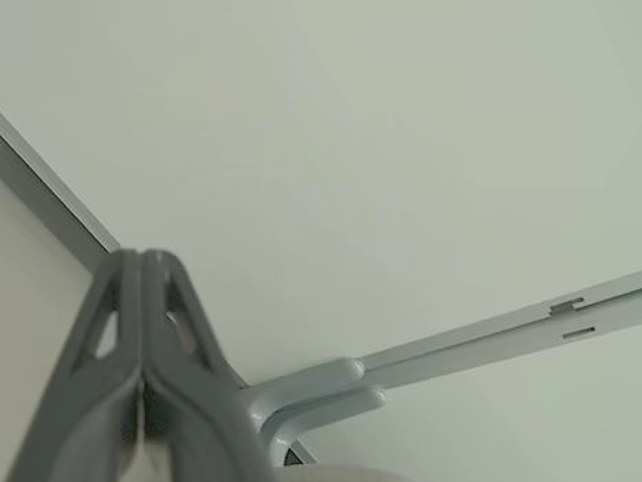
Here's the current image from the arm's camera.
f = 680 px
* **camera-to-spot at pixel 314,82 distance:** 666 millimetres
* **larger camera distance the spot at pixel 121,57 or the spot at pixel 292,184:** the spot at pixel 292,184
* **depth reading for the spot at pixel 227,270:** 820 millimetres
* **the spot at pixel 516,459 z-depth:** 1076 millimetres
* **more remote of the spot at pixel 345,284 and the spot at pixel 42,147:** the spot at pixel 345,284
* **the spot at pixel 516,459 to the spot at pixel 314,82 straight line:** 678 millimetres
